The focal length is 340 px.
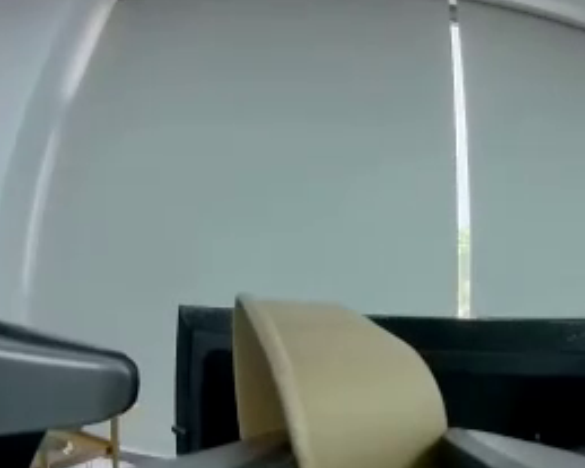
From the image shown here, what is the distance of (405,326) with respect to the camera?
0.631 feet

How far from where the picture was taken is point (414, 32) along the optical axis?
1.343 meters

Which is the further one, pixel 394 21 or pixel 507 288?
pixel 394 21

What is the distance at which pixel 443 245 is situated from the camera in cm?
113.7

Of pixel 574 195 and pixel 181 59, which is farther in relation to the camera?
pixel 181 59

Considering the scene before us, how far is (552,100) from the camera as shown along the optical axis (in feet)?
3.897

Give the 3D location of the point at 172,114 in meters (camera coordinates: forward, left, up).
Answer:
(1.409, 0.503, 0.490)

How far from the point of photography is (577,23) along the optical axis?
1.238 metres

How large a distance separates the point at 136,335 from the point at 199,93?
975 mm

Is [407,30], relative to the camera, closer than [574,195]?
No

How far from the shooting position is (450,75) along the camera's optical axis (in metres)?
1.275

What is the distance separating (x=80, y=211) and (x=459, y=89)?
1645mm

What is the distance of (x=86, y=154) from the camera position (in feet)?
4.737

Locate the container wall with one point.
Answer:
[337, 421]

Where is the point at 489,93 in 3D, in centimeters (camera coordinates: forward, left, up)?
(123.5, -79.6, 61.9)

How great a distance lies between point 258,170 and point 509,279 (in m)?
1.023

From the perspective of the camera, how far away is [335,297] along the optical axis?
1161 millimetres

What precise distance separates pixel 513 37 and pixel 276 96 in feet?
3.750
